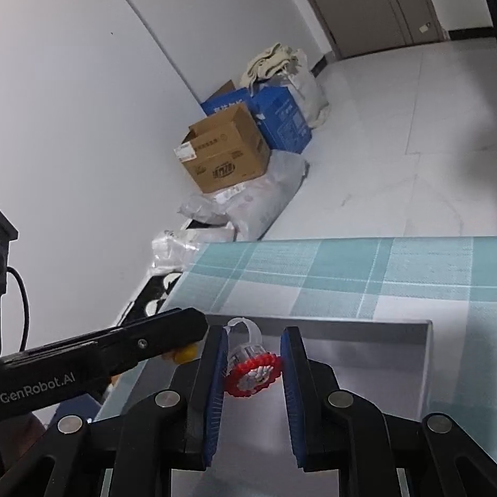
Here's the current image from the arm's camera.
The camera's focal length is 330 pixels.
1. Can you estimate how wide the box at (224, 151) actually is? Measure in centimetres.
29.0 centimetres
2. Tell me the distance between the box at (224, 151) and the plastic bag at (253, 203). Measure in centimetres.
Approximately 20.7 centimetres.
